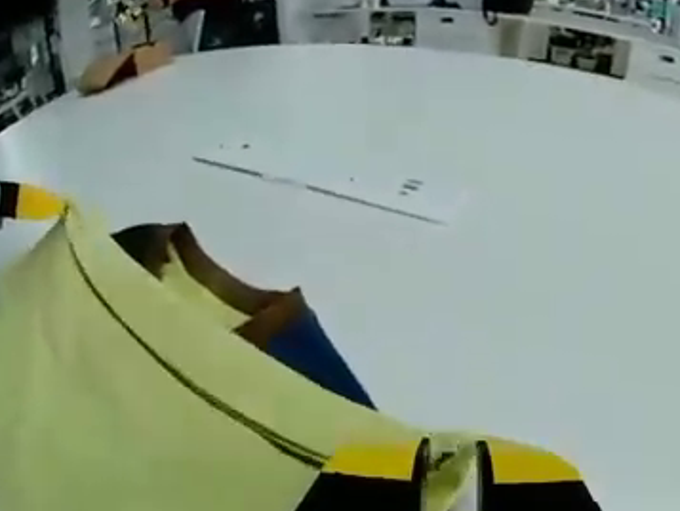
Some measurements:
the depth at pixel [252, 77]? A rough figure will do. 72cm
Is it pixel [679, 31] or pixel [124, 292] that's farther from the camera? pixel [679, 31]
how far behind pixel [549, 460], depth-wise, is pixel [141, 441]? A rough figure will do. 8cm
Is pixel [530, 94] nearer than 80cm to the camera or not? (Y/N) Y
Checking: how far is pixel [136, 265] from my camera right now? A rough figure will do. 24cm
